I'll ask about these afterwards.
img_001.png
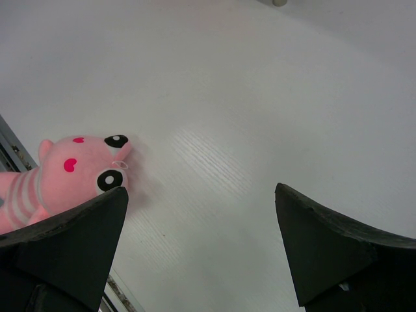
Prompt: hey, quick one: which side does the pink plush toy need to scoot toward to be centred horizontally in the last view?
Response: Right.

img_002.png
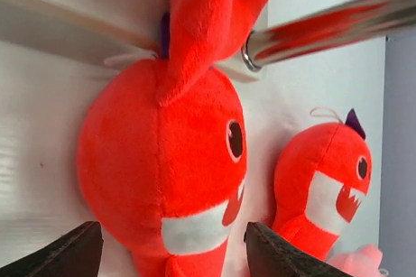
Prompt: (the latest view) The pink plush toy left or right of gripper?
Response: Right.

